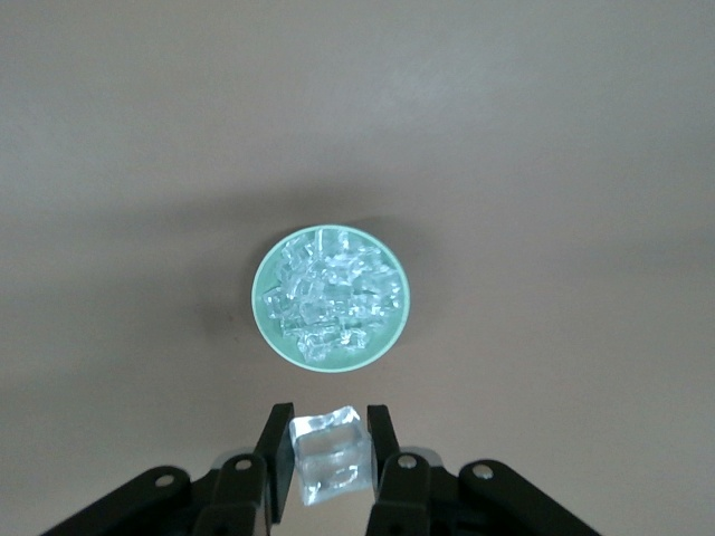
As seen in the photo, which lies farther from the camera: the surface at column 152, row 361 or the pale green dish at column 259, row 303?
surface at column 152, row 361
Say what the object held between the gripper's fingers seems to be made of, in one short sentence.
It seems to be made of ice or clear plastic.
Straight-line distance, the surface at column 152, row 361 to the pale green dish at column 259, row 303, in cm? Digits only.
15.6
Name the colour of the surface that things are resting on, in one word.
Grey
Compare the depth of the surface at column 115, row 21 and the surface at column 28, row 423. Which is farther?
surface at column 28, row 423
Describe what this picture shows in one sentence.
A black two-fingered gripper holds a clear, ice-like cube near a round pale green dish filled with small clear pieces on a plain grey surface.
